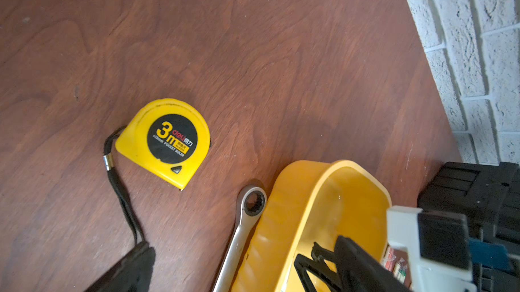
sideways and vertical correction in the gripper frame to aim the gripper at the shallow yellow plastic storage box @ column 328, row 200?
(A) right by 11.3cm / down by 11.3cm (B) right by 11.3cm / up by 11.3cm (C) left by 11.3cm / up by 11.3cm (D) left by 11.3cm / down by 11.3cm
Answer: A
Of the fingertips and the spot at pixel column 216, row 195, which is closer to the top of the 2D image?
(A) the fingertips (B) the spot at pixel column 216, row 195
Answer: B
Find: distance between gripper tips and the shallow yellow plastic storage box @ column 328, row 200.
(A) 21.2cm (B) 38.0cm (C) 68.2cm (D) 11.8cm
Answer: A
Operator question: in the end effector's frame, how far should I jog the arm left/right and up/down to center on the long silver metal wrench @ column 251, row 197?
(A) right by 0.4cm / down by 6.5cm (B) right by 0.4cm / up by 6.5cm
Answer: A
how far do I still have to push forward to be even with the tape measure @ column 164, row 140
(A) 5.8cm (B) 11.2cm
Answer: A
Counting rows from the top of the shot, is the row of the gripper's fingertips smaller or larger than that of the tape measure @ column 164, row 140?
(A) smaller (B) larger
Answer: B
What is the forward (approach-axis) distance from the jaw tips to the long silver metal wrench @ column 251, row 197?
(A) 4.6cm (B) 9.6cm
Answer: B
